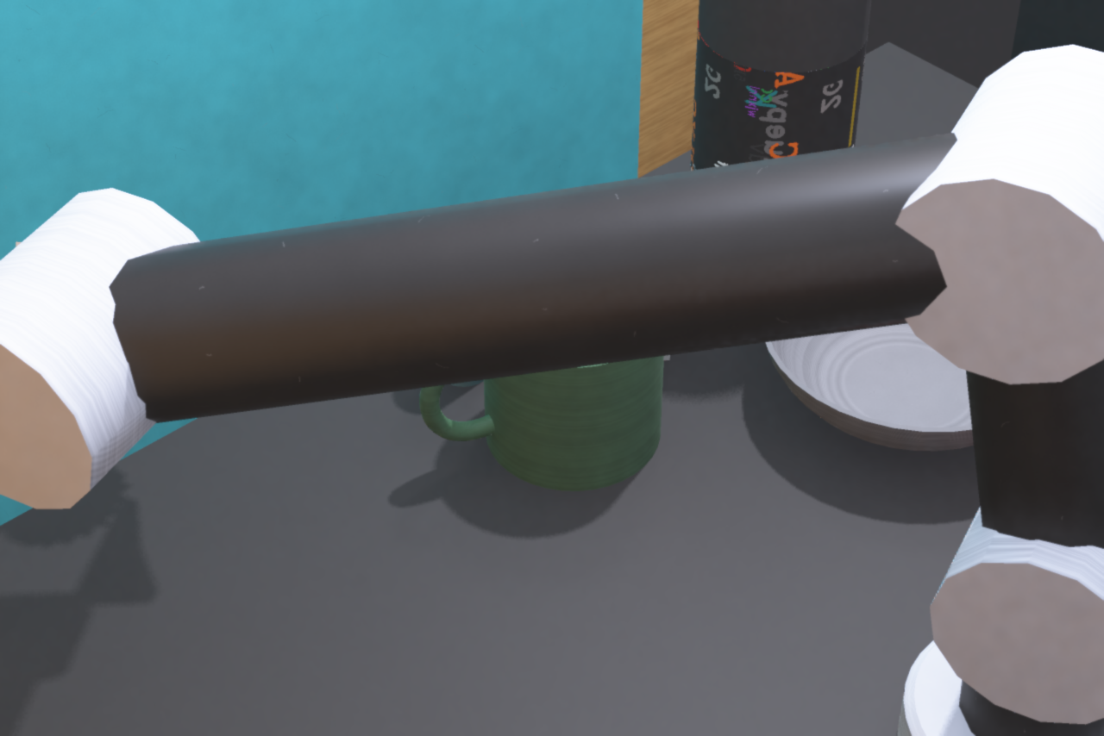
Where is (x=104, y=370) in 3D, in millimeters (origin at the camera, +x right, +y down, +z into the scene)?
(-158, 1, 713)

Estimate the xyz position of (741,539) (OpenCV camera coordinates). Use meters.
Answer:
(0.092, 0.084, 0.983)

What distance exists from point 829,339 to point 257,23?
43.4cm

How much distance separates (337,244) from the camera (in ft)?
2.36

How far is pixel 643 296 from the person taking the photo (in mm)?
697

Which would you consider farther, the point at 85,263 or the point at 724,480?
the point at 724,480

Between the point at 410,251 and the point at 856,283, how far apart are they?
156 mm

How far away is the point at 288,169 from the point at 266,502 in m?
0.40

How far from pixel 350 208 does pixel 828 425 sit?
0.49 m

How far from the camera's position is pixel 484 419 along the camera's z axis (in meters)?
1.01

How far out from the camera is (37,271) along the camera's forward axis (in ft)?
2.37

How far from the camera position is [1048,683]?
78.2 centimetres

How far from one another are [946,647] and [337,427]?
0.37 m

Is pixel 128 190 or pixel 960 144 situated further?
pixel 128 190

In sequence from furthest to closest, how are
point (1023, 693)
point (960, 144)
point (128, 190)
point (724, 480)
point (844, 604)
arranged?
point (128, 190), point (724, 480), point (844, 604), point (1023, 693), point (960, 144)

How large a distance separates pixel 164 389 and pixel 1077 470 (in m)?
0.33

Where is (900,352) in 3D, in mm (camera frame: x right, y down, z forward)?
(187, -8, 1082)

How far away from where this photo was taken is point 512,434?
39.35 inches

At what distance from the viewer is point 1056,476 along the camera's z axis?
73.7 cm

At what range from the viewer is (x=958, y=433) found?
0.98 meters

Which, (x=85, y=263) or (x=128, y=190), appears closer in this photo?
(x=85, y=263)

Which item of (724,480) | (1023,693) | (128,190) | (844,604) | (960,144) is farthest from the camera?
(128,190)

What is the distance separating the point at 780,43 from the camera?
1.00 meters
